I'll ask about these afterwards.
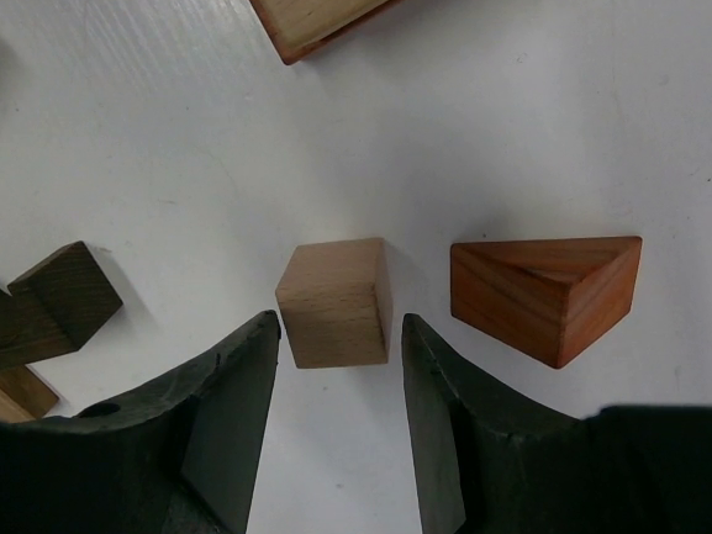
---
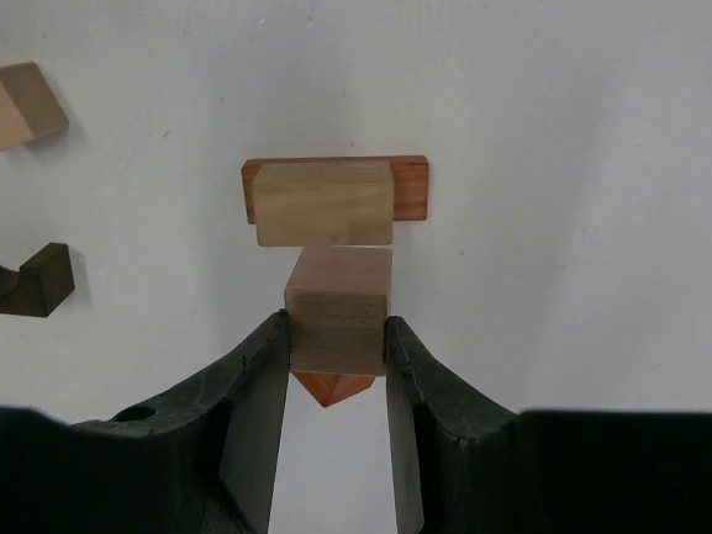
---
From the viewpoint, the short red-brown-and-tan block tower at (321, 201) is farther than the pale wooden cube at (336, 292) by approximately 68 mm.
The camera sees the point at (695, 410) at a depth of 324 mm.
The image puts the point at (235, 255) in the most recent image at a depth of 266 mm.
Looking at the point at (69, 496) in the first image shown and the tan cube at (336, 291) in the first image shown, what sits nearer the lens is the point at (69, 496) in the first image shown.
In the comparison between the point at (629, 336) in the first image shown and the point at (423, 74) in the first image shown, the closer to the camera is the point at (423, 74) in the first image shown.
